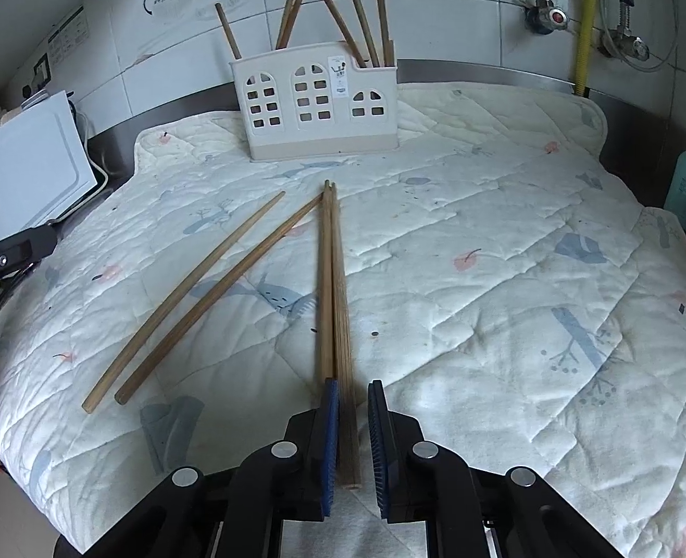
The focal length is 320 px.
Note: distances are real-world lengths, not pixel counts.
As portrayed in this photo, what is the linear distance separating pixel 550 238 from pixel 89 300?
0.374 m

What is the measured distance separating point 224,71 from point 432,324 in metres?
0.514

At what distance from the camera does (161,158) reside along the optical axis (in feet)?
1.608

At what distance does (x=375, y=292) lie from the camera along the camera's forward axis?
0.578ft

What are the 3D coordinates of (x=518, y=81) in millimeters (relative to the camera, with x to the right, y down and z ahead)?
(235, -278, 329)

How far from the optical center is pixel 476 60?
34.6cm

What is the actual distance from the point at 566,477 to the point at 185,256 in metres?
0.277

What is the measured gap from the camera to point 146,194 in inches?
15.07

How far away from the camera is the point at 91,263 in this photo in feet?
0.855

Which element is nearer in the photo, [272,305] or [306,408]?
[306,408]

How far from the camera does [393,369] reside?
13.8 centimetres

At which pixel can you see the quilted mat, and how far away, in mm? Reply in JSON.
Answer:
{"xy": [507, 278], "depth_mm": 173}

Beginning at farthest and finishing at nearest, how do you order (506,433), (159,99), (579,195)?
(159,99) > (579,195) > (506,433)

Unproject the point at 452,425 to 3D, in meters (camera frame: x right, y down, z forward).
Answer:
(0.044, 0.057, 0.113)

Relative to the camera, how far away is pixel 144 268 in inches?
9.16

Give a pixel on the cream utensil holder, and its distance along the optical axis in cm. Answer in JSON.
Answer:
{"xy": [319, 111], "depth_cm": 33.9}

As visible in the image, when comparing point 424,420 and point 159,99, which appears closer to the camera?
point 424,420

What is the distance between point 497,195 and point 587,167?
217mm

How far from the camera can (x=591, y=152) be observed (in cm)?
34.1
